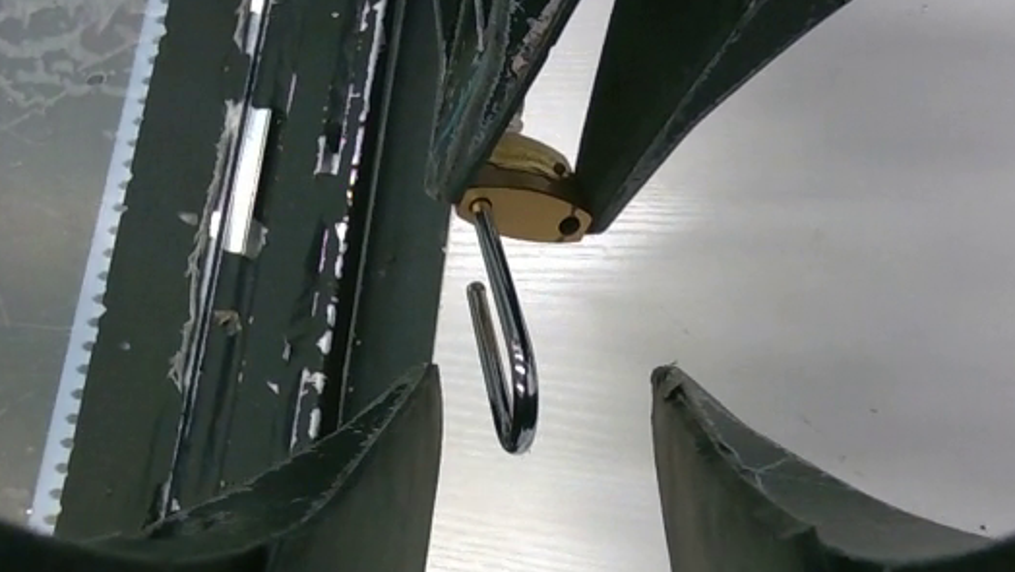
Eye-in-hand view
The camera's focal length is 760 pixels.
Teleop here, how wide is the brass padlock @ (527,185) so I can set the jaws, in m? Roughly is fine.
about 0.03 m
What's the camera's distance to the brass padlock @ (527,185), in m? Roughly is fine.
about 0.15 m
